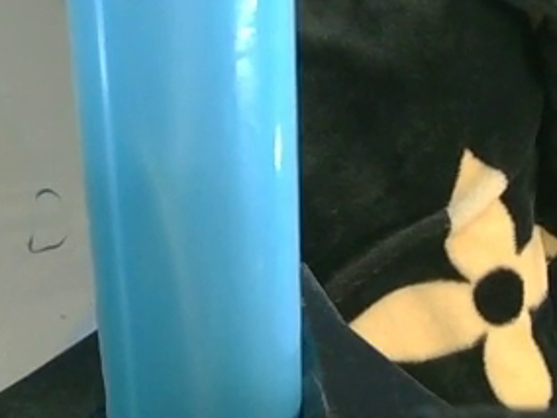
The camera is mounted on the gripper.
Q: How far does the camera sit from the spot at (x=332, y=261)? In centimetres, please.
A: 37.0 centimetres
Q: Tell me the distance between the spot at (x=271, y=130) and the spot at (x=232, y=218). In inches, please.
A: 0.3 inches
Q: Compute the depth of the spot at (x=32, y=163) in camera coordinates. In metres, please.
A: 0.305 metres
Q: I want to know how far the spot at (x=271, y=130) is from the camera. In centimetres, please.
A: 6.9 centimetres
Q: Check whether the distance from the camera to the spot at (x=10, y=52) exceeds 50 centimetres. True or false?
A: False
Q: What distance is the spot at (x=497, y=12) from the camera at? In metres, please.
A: 0.374 metres
